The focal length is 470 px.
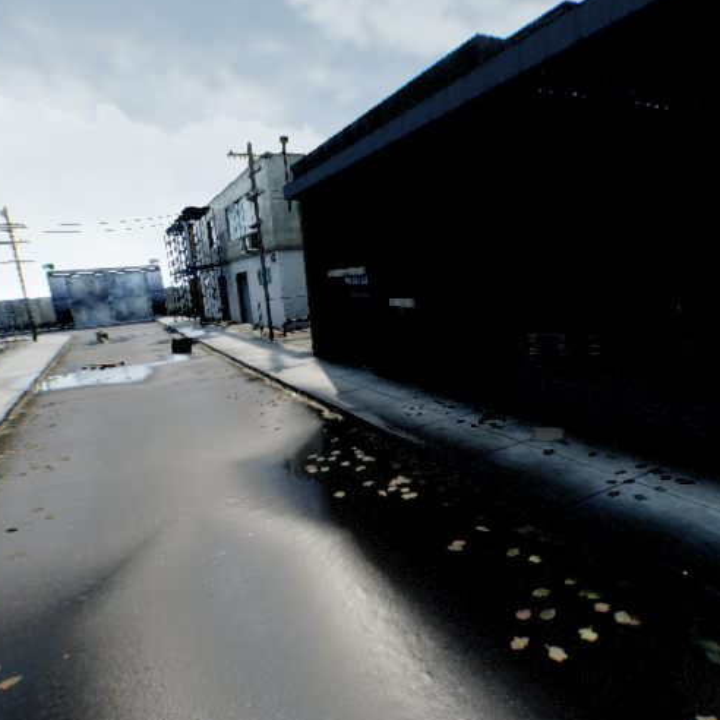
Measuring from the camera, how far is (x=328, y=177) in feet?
39.9

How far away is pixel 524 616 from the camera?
4.32 m

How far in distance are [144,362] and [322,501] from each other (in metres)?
18.4

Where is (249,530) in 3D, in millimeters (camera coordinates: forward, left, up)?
(6234, 1501, -2313)

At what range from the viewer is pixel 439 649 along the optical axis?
4.02 metres

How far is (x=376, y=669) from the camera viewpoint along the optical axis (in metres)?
3.85

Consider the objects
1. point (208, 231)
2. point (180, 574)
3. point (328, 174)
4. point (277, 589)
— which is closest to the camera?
point (277, 589)

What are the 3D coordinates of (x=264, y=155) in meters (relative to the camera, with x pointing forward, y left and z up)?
(24.52, 4.96, 10.49)

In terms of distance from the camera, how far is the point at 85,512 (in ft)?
23.3

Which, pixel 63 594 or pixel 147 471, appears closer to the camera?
pixel 63 594

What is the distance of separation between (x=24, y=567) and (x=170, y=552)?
183 cm

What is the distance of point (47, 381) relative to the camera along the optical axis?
756 inches

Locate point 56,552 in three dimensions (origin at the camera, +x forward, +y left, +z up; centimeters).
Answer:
(604, 402, -255)

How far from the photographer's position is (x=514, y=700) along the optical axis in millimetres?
3481

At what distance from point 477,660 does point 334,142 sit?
14.0 meters

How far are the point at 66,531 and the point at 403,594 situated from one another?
16.4 ft

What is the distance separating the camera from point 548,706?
342cm

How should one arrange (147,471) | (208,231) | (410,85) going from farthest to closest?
(208,231) → (410,85) → (147,471)

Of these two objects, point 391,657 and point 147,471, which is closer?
point 391,657

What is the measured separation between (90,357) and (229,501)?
74.1 ft

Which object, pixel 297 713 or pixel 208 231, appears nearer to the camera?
pixel 297 713

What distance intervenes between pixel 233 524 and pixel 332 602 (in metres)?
2.28

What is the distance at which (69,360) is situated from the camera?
25.0 metres
